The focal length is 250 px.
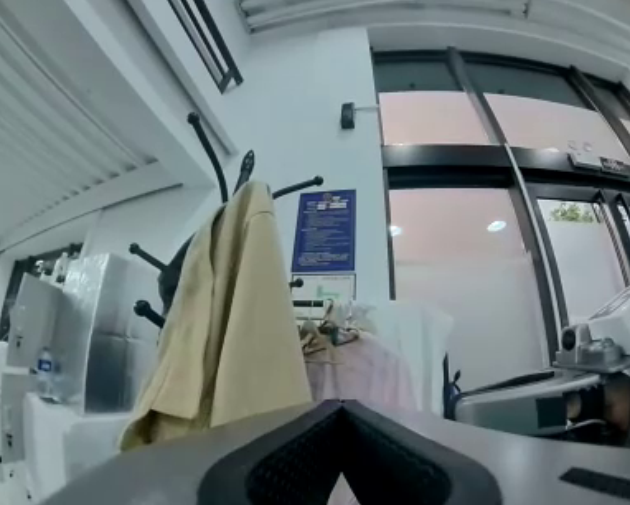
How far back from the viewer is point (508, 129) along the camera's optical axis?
1652 millimetres

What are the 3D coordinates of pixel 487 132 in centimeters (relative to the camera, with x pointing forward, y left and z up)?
(168.7, -137.2, 101.1)

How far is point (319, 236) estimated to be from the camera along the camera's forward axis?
3.959ft

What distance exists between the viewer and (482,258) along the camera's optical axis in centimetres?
132.5

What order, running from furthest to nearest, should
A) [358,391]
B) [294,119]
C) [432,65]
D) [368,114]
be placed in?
[432,65] → [294,119] → [368,114] → [358,391]

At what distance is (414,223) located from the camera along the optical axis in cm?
154.0

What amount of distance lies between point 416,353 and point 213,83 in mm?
1794

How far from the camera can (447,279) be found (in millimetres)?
1330

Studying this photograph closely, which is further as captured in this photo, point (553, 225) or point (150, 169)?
point (150, 169)

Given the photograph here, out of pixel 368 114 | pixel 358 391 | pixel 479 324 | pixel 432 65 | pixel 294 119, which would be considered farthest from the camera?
pixel 432 65

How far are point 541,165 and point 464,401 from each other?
2062 mm

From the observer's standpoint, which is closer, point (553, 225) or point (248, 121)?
point (553, 225)

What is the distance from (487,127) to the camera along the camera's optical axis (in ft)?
5.522

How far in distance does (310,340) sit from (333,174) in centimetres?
91.6

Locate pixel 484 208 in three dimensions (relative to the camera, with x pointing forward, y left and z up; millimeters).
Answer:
(1460, -1121, 316)

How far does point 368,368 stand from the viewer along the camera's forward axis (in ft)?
2.313

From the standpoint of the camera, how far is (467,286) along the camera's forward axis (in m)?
1.282

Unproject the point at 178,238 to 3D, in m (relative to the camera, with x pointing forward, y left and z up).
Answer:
(1.480, 0.852, 0.099)

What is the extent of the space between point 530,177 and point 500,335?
1165mm

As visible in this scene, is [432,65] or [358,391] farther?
[432,65]

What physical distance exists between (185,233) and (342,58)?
6.384ft

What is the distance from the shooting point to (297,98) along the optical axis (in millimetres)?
1787

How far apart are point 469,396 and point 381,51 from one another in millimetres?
3458
